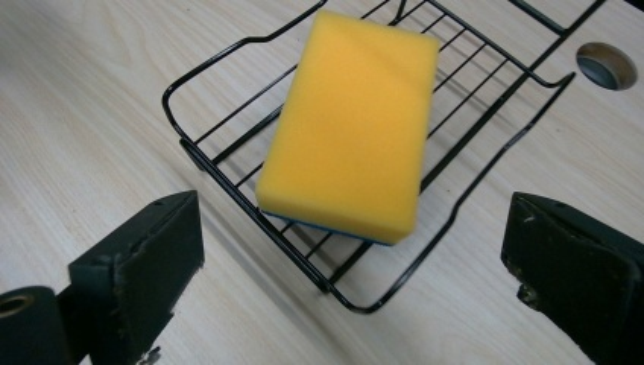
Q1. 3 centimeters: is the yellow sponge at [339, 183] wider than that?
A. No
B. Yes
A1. B. Yes

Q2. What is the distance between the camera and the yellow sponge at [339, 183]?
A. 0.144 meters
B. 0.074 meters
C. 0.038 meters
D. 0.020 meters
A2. A. 0.144 meters

